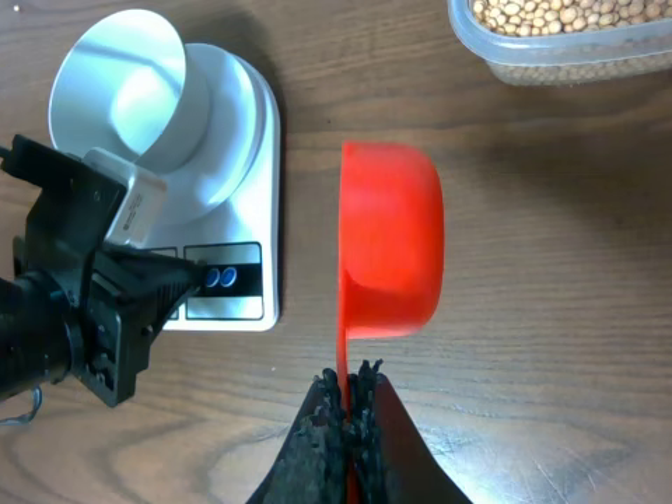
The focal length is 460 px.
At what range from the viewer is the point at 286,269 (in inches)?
13.16

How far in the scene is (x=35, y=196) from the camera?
1.449ft

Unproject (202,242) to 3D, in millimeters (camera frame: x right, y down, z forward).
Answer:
(-99, -7, 338)

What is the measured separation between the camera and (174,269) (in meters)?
0.30

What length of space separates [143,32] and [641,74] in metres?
0.33

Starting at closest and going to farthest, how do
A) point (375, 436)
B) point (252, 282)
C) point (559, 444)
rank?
point (375, 436) < point (559, 444) < point (252, 282)

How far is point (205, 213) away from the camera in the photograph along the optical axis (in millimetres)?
330

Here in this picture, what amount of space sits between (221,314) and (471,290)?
0.17 metres

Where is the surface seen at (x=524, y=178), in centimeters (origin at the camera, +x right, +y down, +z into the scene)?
(11.9, -4.7, 28.6)

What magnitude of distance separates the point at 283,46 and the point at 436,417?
30.1cm

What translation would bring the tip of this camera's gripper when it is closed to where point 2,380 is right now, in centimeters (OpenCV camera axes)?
(-15.3, 2.4, 11.1)

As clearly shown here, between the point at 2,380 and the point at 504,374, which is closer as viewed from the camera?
the point at 2,380

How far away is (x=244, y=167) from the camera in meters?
0.32

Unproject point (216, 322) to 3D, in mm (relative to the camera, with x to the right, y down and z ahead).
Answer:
(-87, 52, 332)

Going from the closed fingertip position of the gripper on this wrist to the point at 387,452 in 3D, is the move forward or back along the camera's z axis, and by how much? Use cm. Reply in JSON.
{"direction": "back", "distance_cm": 3.2}

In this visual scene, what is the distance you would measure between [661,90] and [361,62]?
19.4cm

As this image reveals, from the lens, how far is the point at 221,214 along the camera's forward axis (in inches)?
13.09

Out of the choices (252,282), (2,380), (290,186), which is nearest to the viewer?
(2,380)

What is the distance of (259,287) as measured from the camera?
31.9 cm

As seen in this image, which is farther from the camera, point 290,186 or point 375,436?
point 290,186

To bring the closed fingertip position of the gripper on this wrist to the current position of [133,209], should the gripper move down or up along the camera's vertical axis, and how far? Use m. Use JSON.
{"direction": "up", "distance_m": 0.056}

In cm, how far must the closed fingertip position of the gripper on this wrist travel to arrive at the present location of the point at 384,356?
21.0

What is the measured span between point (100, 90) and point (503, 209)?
31.0 cm

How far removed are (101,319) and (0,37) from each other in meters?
0.46

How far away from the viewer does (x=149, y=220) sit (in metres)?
0.24

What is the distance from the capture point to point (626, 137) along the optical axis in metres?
0.27

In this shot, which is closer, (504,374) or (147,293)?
(147,293)
